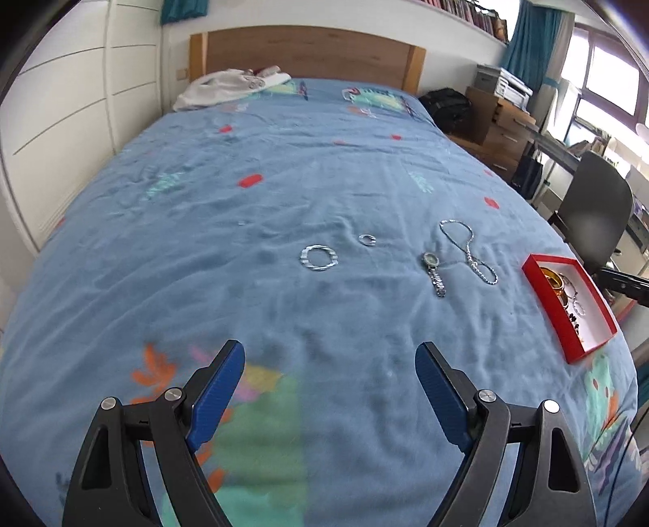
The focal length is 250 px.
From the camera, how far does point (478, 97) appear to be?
4.070ft

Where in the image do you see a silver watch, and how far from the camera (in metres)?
(434, 273), 0.310 metres

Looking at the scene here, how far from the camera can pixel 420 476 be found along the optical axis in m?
0.153

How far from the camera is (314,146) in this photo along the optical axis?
539 millimetres

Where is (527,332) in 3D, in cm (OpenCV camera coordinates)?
(27.0, 7.6, 25.6)

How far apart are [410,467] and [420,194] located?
0.451 metres

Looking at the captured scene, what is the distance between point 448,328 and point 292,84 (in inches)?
53.08

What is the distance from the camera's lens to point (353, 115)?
850mm

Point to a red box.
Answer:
(568,341)

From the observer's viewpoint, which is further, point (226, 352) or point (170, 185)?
point (170, 185)

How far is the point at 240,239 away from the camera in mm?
301

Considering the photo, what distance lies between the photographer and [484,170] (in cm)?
70.9

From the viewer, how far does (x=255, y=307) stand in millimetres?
242

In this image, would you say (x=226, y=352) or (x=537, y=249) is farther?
(x=537, y=249)

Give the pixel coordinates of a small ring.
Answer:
(367,240)

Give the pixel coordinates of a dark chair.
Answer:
(592, 207)

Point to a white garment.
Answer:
[227, 87]

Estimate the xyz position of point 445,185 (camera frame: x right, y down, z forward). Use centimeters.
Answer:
(27.2, -21.2, 51.3)

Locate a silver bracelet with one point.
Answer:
(319, 258)

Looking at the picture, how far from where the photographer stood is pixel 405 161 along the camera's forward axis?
56.7 cm

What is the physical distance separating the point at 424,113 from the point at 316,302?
1.401 meters

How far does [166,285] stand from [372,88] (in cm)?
142.3
